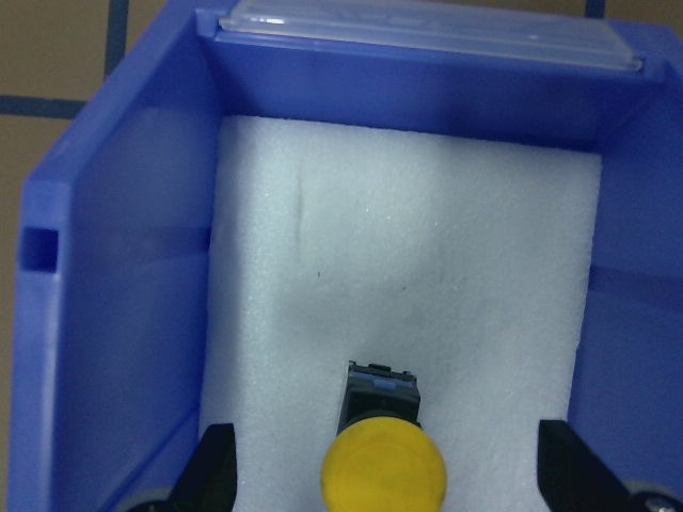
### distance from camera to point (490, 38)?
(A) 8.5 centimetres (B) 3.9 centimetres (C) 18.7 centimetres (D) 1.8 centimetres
C

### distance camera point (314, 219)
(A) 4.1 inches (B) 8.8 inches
B

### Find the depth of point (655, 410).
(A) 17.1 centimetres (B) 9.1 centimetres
A

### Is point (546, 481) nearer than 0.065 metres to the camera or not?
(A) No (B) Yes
A

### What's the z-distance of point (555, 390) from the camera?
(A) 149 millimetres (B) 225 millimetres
B

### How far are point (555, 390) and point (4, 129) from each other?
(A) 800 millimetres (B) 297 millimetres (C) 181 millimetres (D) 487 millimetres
B

